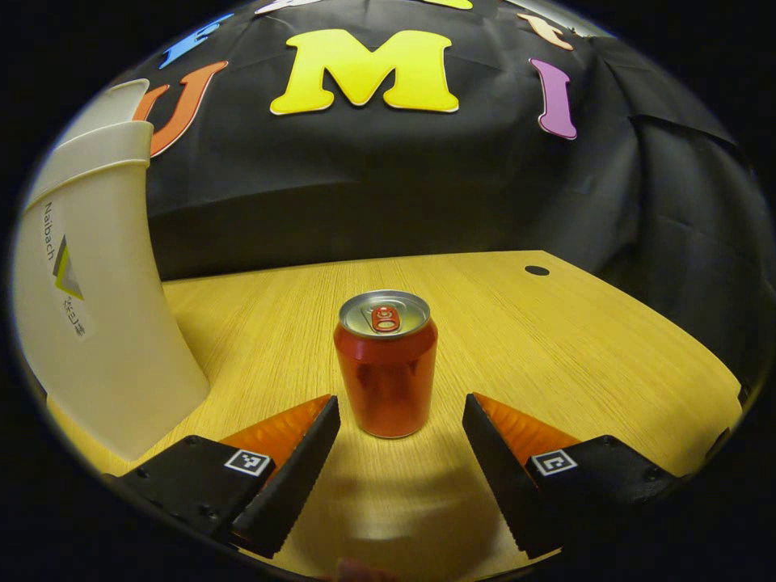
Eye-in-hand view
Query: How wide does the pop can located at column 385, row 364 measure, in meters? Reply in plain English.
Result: The estimated width of the pop can located at column 385, row 364 is 0.052 meters.
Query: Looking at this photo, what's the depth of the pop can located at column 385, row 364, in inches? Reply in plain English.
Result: The range from the camera to the pop can located at column 385, row 364 is 4.9 inches.
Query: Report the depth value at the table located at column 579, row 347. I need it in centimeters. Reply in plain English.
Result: Looking through the camera, the table located at column 579, row 347 is about 24.5 centimeters away.
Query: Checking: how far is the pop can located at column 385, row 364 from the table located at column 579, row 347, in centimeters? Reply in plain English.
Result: The 3D distance between the pop can located at column 385, row 364 and the table located at column 579, row 347 comes to 24.3 centimeters.
